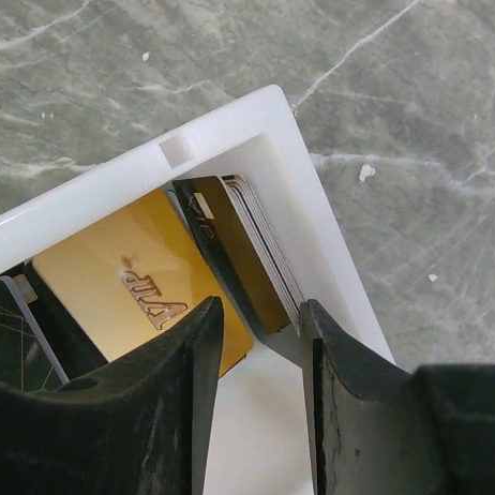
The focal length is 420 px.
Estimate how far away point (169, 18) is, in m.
0.170
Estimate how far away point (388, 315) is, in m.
0.237
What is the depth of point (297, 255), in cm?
13.8
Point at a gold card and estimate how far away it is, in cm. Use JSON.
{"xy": [130, 273], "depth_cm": 15.6}
